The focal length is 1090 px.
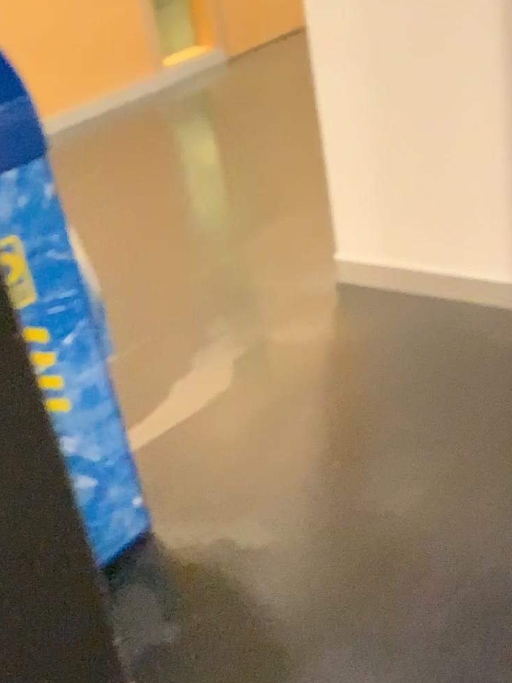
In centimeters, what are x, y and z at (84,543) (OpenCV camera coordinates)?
(-27, 31, 170)

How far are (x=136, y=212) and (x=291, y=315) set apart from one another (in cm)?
131

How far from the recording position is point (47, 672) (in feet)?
4.86

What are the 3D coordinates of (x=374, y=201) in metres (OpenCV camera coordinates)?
(0.35, -0.41, 3.27)

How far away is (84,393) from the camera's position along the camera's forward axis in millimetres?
2180

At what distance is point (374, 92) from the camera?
3.09 m

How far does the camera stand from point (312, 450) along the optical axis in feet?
8.39

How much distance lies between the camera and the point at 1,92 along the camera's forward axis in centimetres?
202

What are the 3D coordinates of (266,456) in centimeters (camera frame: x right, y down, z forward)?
(2, 27, 257)

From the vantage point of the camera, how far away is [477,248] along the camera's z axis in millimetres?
3117

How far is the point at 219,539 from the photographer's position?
7.59ft

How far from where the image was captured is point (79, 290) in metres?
2.16

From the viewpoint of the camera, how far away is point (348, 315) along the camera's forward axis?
3.20 meters
